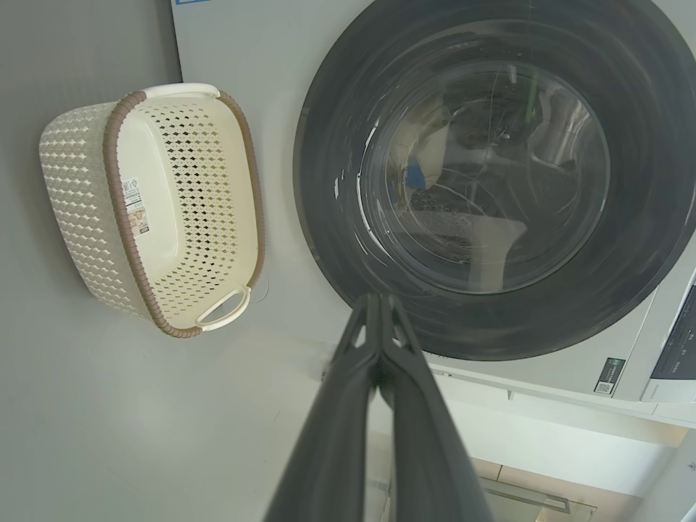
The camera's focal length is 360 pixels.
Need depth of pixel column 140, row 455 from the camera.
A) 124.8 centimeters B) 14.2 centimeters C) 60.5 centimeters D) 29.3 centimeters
C) 60.5 centimeters
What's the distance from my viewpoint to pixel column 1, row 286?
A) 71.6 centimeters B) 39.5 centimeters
B) 39.5 centimeters
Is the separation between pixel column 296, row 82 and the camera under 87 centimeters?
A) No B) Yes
B) Yes
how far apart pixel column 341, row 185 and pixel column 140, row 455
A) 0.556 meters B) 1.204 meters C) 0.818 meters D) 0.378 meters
A) 0.556 meters
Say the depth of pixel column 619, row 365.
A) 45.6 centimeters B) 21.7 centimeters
A) 45.6 centimeters
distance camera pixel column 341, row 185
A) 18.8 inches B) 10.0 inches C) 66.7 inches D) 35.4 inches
A) 18.8 inches
